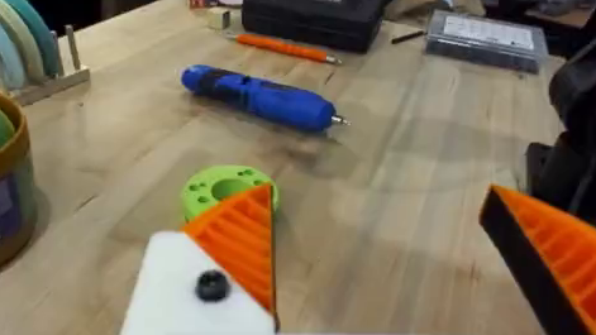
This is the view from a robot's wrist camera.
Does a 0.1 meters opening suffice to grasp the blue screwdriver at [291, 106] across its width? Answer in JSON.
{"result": true}
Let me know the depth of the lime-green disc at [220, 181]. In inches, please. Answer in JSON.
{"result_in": 17}
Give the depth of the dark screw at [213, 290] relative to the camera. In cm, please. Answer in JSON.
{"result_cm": 13}
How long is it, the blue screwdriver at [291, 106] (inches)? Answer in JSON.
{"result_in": 9}
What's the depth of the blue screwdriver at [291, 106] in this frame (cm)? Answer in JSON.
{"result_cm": 53}
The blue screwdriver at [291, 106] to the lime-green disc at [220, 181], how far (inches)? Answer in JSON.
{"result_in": 6}
